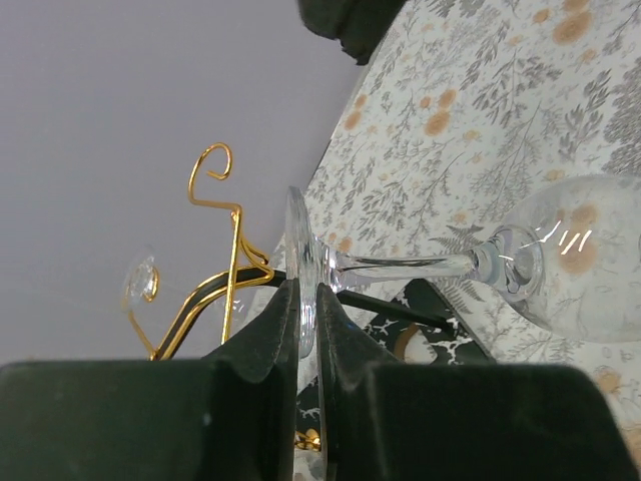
### nearer the camera? the point at <391, 204> or the point at <583, 168>
The point at <583, 168>.

### Find the depth of the point at <316, 41>.
28 inches.

### For the log: distance between the point at <133, 238> and the point at <350, 346>?
25 inches.

